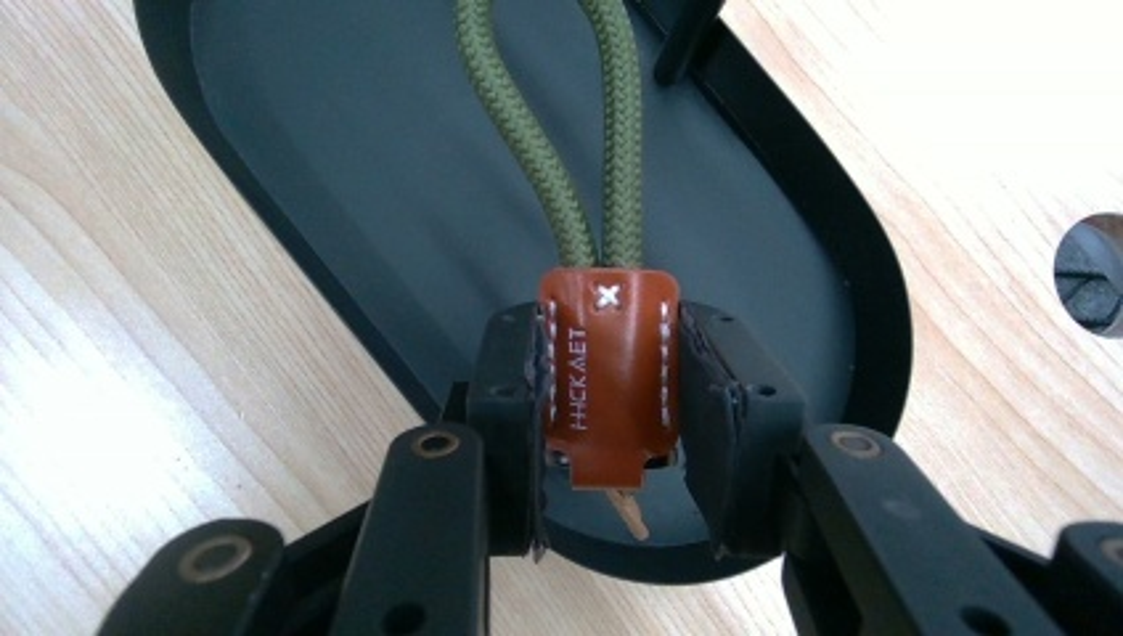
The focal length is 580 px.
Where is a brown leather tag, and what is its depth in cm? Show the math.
Location: (610, 308)
Edge pixels: (609, 268), (609, 486)
Size in pixels = 486 - 268 = 218 px
Real size ~ 3.6 cm
Distance = focal length * real size / size in pixels = 580 * 3.6 / 218 = 9.6 cm
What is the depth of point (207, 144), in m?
0.20
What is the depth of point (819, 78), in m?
0.22
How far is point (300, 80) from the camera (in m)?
0.21
